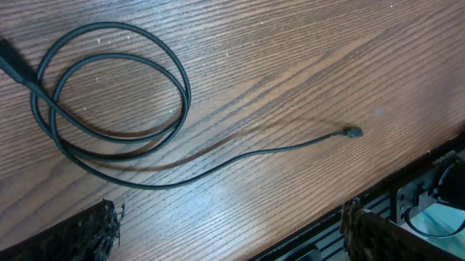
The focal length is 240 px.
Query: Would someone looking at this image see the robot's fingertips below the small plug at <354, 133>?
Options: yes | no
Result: yes
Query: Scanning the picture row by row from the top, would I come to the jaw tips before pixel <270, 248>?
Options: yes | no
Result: yes
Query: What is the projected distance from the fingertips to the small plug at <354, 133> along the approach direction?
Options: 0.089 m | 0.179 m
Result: 0.179 m
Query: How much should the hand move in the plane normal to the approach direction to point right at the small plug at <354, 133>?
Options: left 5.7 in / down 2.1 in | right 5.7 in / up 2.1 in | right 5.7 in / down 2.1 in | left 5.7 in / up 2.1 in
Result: right 5.7 in / down 2.1 in
